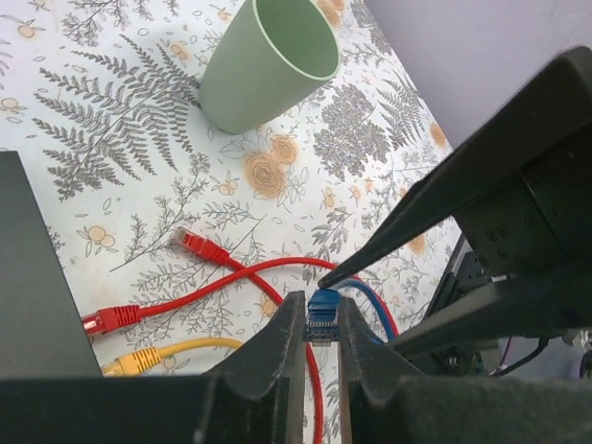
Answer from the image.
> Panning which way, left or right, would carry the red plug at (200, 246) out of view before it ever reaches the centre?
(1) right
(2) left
(1) right
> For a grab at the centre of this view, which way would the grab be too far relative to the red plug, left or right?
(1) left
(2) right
(2) right
